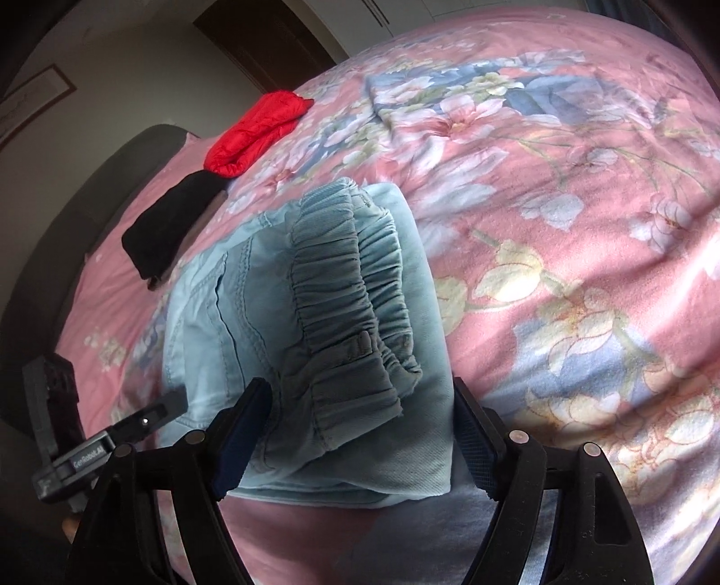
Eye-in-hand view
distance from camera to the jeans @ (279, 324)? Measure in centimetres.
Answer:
about 11.5cm
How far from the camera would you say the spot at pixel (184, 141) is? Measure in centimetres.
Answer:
about 109.6cm
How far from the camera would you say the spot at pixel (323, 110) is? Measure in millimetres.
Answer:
about 406mm
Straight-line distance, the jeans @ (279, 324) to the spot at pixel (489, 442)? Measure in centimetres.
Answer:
about 9.2cm
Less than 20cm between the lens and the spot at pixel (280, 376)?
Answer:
yes
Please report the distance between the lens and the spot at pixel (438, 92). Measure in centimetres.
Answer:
about 22.7cm
